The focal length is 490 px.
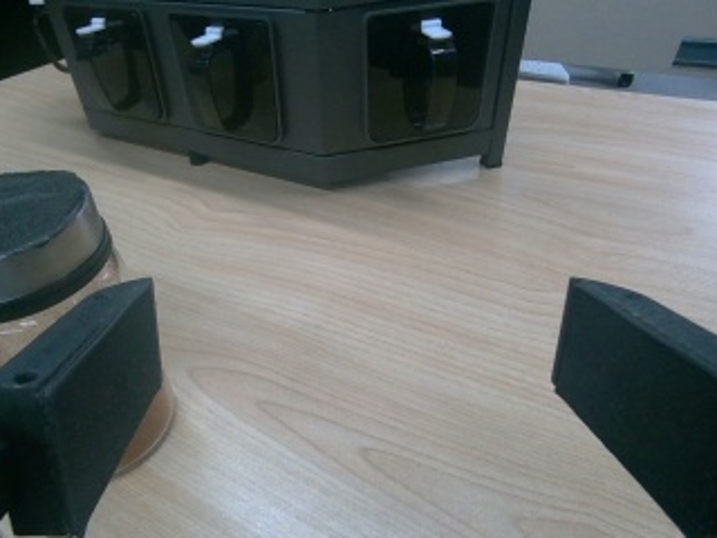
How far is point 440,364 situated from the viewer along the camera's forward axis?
0.725 feet

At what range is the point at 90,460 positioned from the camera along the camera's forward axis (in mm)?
67

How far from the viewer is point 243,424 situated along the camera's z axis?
19.4cm

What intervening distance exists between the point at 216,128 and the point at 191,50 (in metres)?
0.065

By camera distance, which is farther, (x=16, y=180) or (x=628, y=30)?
(x=628, y=30)

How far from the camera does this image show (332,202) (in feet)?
1.087

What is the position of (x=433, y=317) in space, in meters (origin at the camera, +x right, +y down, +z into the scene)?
(0.036, 0.024, 0.245)

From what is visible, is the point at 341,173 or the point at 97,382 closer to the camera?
the point at 97,382

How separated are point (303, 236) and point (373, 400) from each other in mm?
128

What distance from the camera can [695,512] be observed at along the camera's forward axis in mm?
73

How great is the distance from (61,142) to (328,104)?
0.285 m

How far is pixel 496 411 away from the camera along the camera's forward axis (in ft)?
0.662

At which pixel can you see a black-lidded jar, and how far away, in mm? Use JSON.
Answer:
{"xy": [10, 270], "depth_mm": 119}

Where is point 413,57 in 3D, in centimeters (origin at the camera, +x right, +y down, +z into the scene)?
(3.1, -12.4, 28.8)

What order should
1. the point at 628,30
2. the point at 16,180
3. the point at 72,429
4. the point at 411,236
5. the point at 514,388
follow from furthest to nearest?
the point at 628,30
the point at 411,236
the point at 514,388
the point at 16,180
the point at 72,429

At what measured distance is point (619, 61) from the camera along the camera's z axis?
5.075 ft

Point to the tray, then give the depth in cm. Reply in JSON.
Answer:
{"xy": [290, 101], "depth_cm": 30.6}

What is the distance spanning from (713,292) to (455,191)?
153 mm

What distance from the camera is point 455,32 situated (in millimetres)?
289
